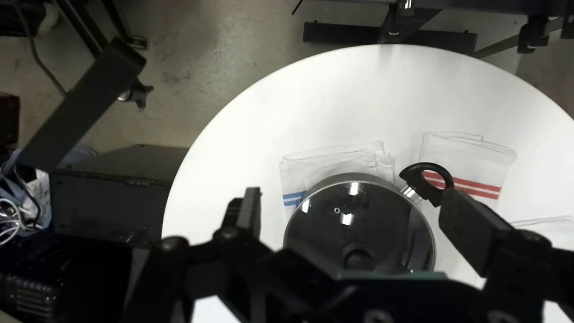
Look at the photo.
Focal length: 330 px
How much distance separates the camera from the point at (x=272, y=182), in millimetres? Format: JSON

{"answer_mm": 681}

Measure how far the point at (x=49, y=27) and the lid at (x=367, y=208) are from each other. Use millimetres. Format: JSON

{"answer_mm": 1376}

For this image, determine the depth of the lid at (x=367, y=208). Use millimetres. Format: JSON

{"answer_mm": 541}

